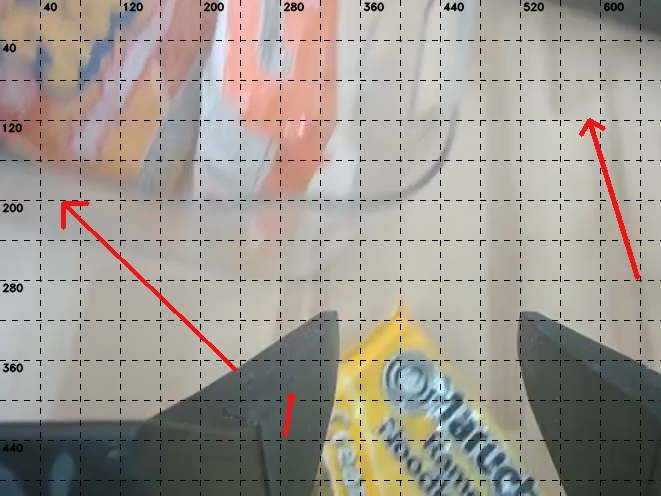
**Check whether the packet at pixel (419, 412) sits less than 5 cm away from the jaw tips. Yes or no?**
No

